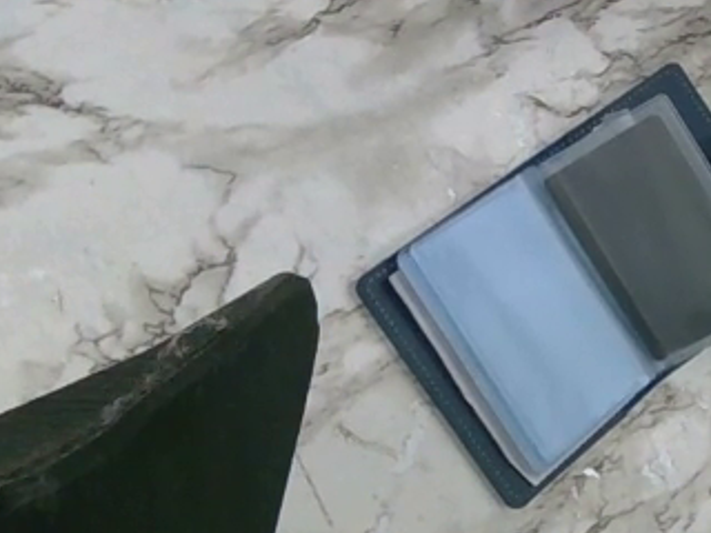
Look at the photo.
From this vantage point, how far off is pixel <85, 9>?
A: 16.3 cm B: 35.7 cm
B

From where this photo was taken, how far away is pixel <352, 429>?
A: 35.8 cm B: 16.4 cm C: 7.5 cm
A

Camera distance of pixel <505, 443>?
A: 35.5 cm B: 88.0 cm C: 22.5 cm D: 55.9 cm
A

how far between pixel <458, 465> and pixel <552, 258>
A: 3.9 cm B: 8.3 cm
B

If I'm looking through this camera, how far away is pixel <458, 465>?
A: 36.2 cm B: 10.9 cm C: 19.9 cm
A

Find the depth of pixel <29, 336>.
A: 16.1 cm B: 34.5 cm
B

